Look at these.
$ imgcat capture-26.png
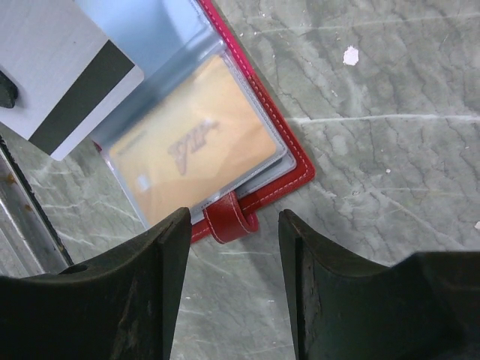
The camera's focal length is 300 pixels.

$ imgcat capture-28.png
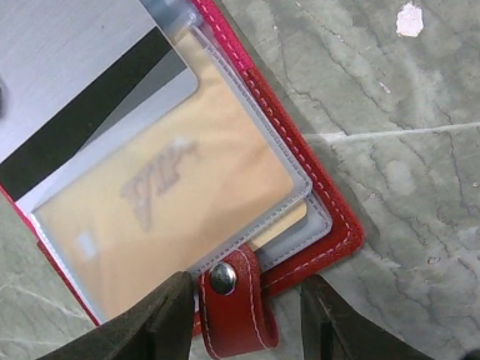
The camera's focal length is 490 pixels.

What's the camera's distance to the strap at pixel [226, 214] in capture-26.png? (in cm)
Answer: The camera is 15cm from the strap at pixel [226, 214] in capture-26.png.
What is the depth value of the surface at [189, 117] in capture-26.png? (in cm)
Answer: Maybe 14cm.
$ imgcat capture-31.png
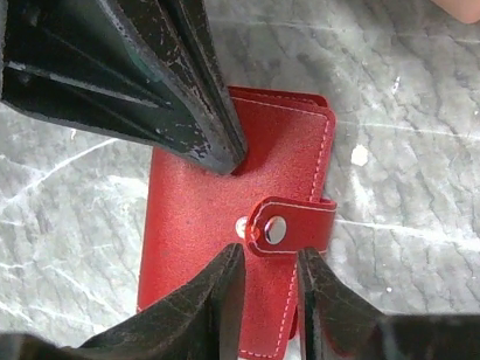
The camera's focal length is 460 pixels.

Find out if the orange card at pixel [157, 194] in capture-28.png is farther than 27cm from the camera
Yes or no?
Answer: no
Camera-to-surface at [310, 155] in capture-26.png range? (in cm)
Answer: I'd estimate 15cm.
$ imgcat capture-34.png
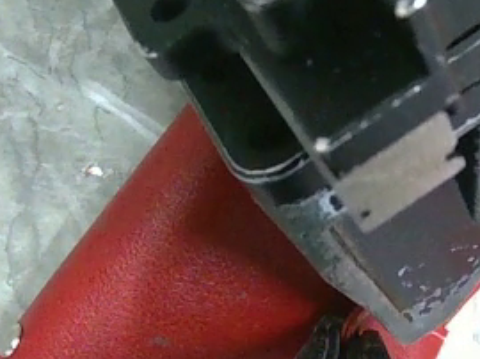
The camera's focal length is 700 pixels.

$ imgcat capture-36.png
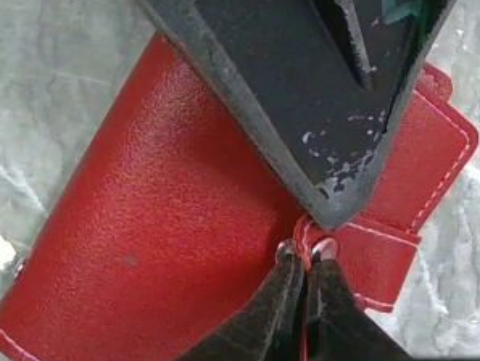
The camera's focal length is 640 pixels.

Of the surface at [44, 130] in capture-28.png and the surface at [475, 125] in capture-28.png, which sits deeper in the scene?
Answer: My answer is the surface at [44, 130] in capture-28.png.
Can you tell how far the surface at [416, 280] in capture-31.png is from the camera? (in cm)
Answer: About 17cm.
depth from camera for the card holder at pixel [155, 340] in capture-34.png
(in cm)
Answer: Somewhere near 14cm.
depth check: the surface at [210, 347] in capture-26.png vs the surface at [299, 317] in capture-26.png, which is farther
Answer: The surface at [210, 347] in capture-26.png lies farther out.
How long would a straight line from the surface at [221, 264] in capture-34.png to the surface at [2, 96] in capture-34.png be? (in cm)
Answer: Roughly 5cm in a straight line.
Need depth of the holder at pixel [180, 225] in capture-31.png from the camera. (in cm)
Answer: 19cm.
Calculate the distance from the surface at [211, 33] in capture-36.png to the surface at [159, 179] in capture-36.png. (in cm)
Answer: Estimated: 6cm.
